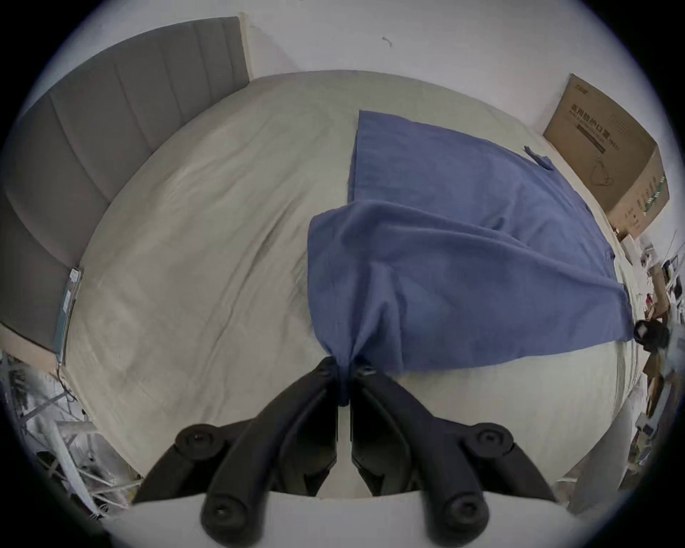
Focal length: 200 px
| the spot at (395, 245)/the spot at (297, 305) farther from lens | The spot at (395, 245) |
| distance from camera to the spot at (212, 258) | 5.9 inches |
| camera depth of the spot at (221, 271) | 5.7 inches |
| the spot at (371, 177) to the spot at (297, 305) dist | 5.9 inches |
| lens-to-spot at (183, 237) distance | 6.3 inches |
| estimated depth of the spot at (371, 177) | 7.7 inches |
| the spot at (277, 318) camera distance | 5.2 inches |
